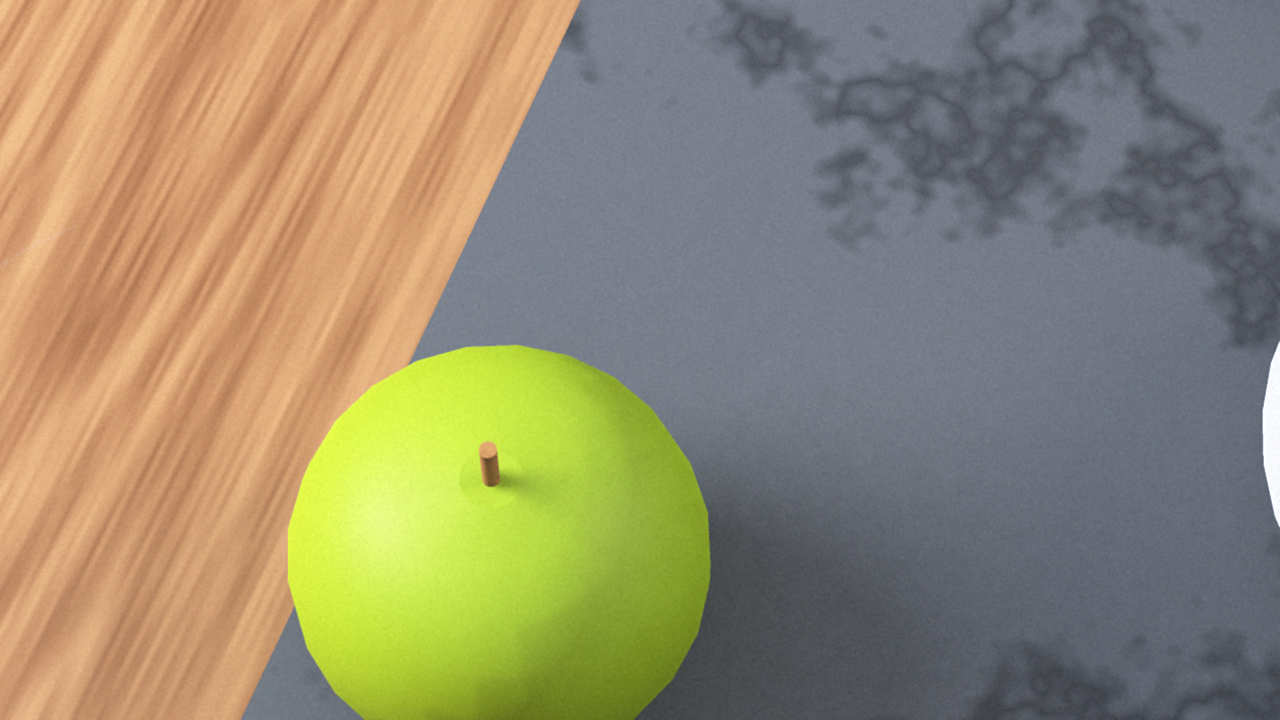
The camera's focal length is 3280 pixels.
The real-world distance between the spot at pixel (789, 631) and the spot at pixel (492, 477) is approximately 7.4 cm.
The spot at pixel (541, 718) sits 46.1 cm from the camera.
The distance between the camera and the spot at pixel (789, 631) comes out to 50.7 cm.
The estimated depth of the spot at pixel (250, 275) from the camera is 53.4 cm.
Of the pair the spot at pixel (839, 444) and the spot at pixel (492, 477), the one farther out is the spot at pixel (839, 444).
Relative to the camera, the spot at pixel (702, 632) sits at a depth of 50.7 cm.
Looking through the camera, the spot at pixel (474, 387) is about 46.5 cm away.
